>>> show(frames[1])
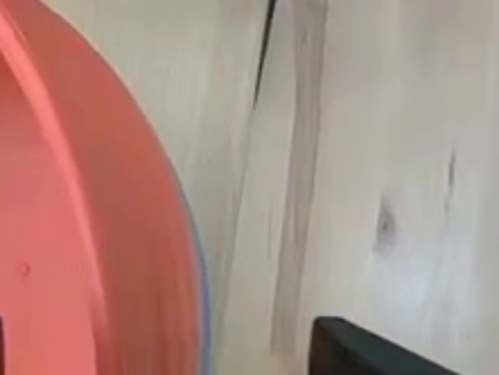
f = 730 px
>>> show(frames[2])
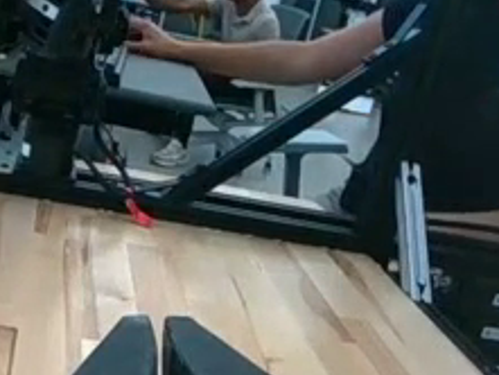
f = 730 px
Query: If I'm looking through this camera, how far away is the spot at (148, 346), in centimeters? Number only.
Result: 9.2
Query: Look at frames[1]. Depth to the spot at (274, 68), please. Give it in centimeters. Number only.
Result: 38.6
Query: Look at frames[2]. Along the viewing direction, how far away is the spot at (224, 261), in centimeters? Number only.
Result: 71.1
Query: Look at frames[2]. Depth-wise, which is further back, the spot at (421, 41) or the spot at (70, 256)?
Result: spot at (421, 41)
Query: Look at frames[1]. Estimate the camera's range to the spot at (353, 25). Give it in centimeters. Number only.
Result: 39.1
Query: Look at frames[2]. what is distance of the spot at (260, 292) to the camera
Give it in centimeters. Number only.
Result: 66.0
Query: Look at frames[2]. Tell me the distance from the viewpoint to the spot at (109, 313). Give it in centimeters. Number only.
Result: 53.8
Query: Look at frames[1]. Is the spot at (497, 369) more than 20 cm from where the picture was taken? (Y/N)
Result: Y
